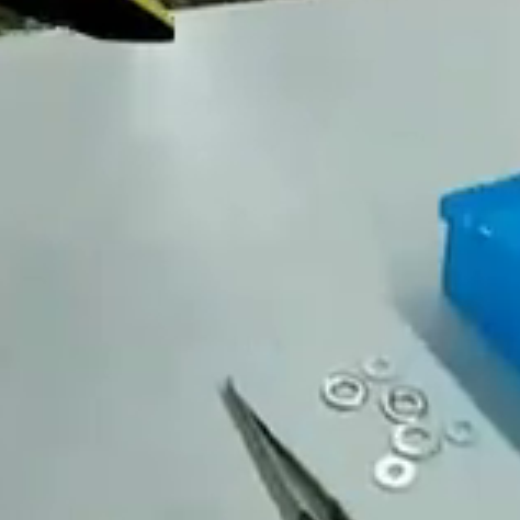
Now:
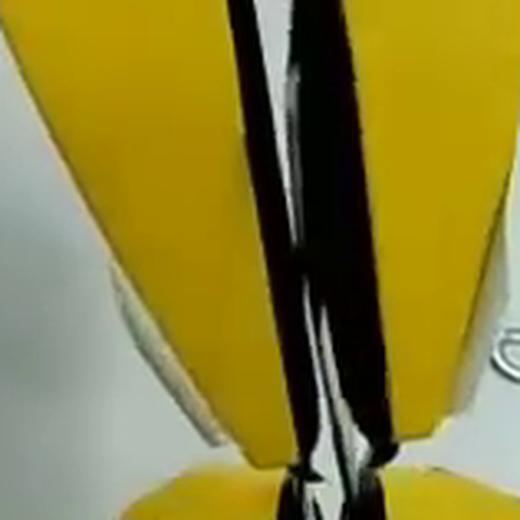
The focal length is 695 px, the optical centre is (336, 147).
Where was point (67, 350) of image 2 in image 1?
[62, 477]
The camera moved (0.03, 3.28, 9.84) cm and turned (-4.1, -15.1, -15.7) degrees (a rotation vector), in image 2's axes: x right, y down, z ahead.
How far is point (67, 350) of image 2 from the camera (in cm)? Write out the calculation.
Match in image 1: (62, 477)
Lens distortion: too large to triangulate
Depth by eye ≈ 16.4 cm
